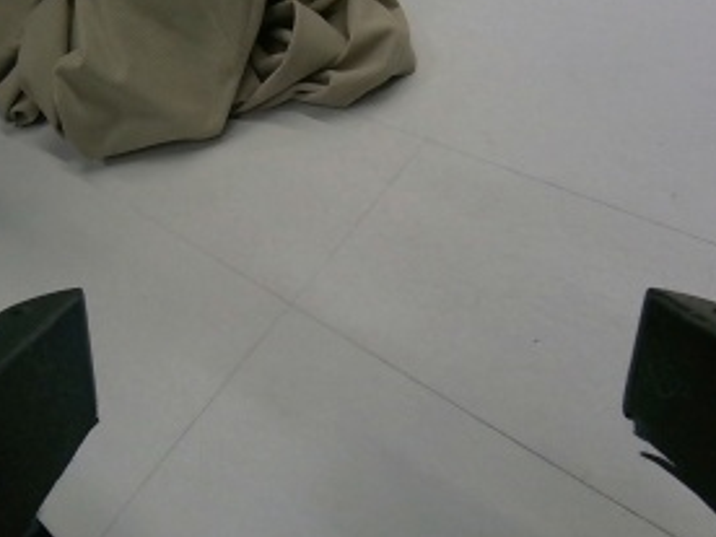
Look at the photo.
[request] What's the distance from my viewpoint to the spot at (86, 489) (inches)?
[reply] 7.1 inches.
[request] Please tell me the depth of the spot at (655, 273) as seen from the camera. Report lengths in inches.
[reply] 7.6 inches.
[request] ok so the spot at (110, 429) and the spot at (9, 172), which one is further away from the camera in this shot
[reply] The spot at (9, 172).
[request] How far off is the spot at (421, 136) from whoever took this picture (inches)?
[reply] 9.6 inches.
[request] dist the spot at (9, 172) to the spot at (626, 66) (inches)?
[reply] 11.6 inches.
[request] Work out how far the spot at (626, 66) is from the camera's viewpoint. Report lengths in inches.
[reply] 9.7 inches.
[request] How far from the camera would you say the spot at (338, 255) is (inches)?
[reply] 8.5 inches.
